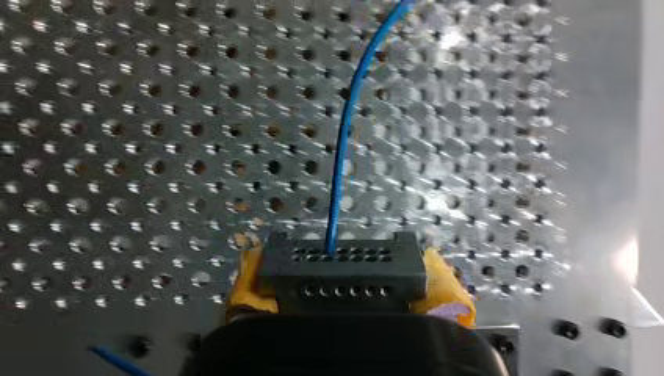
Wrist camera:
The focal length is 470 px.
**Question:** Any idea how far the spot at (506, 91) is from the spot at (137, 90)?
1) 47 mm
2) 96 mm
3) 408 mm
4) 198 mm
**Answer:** 4

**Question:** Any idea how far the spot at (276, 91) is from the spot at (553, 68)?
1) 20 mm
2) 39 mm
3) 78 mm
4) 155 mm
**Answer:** 4

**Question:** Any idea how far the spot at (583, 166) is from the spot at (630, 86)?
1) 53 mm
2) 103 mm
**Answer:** 1

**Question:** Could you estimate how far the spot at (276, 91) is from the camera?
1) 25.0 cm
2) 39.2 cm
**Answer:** 1

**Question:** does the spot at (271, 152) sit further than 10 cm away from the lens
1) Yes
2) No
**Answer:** 1

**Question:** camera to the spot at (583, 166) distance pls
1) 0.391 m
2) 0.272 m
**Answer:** 2

